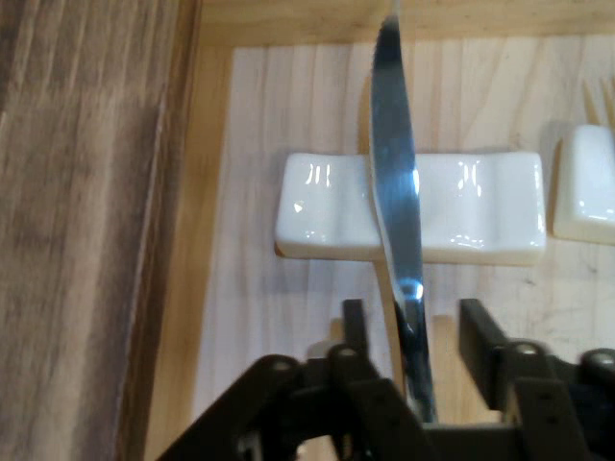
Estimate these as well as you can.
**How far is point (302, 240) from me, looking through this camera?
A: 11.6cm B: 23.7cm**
B

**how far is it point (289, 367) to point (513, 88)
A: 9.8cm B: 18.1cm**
B

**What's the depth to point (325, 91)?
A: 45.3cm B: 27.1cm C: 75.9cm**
B

